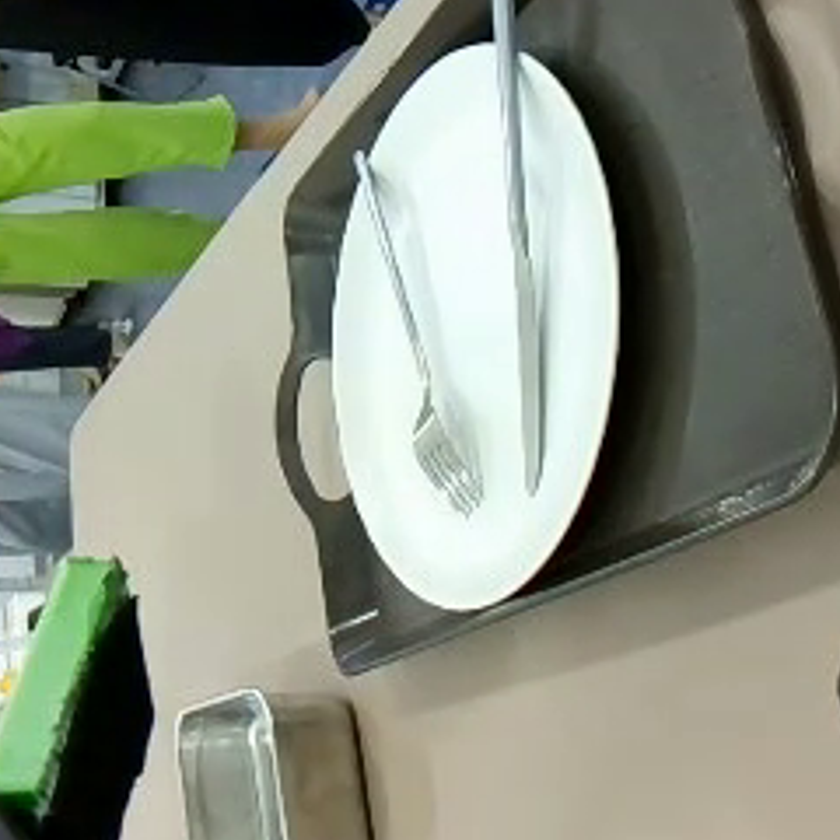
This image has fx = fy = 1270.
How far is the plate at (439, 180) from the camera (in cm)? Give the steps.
True size ≈ 25.8 cm
Edge pixels: (476, 47), (476, 607)
Size in pixels = 607 − 47 = 560 px
Depth = focal length × true size ÷ size in pixels = 1270 × 25.8 ÷ 560 = 58.5 cm
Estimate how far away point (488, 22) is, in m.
0.60
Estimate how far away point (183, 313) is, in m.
1.02
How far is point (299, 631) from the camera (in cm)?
77.0
